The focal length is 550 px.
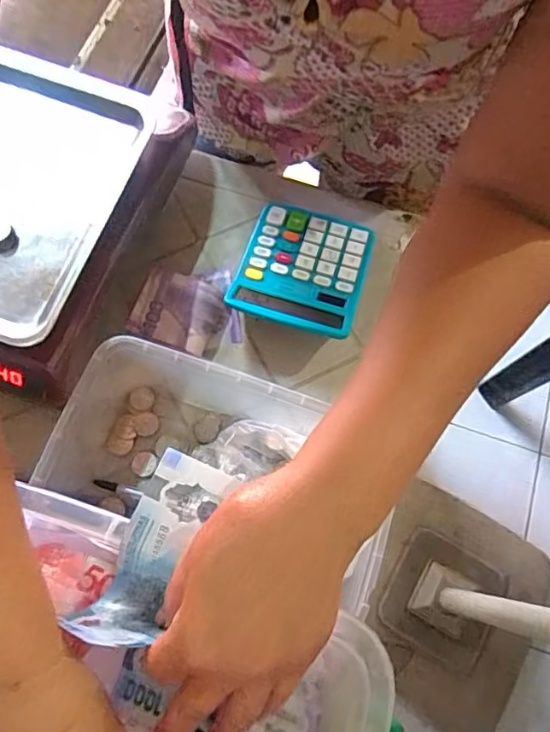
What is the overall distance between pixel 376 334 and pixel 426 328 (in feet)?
0.101

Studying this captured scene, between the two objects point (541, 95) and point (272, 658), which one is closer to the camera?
point (272, 658)

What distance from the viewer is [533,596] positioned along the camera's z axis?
1.055m

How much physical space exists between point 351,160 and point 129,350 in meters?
0.279

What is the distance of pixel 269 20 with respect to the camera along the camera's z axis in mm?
303

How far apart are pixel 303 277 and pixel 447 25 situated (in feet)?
0.913

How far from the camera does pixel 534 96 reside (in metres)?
0.291

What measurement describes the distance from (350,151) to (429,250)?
23.1 centimetres

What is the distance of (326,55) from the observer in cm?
31.8

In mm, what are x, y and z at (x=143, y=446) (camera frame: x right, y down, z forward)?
(-117, 72, 490)

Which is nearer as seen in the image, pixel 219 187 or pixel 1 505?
pixel 1 505

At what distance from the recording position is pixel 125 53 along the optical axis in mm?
1681

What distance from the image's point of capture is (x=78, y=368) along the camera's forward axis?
1.554ft

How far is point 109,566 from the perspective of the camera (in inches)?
13.28

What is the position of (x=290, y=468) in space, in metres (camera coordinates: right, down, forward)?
(0.008, 0.050, 0.268)

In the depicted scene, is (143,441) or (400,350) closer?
(400,350)

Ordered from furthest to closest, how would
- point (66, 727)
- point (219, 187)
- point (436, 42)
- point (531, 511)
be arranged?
point (531, 511) → point (219, 187) → point (436, 42) → point (66, 727)

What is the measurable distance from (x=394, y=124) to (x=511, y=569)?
92.4cm

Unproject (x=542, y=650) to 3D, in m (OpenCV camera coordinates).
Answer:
(0.522, 0.555, 1.072)

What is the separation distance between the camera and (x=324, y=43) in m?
0.305

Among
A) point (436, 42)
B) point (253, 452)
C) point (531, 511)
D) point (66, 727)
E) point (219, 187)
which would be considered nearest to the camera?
point (66, 727)

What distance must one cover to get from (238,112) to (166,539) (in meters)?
0.437

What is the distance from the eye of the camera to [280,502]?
25.8 cm
